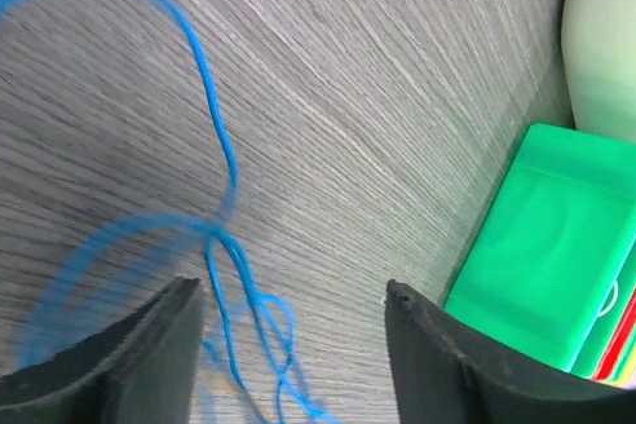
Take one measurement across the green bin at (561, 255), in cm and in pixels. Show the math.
Actual span ≈ 8.1 cm
Opposite edges: (496, 193), (627, 257)
Span in the image = √((627 - 496)² + (257 - 193)²) = 146 px
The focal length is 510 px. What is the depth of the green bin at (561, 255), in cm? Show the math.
Depth = focal length · actual span / span in the image = 510 · 8.1 / 146 = 28.3 cm
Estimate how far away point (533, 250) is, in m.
0.291
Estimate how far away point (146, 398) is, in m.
0.095
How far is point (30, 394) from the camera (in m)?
0.068
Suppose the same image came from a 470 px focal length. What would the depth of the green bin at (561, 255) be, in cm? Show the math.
Depth = focal length · actual span / span in the image = 470 · 8.1 / 146 = 26.1 cm
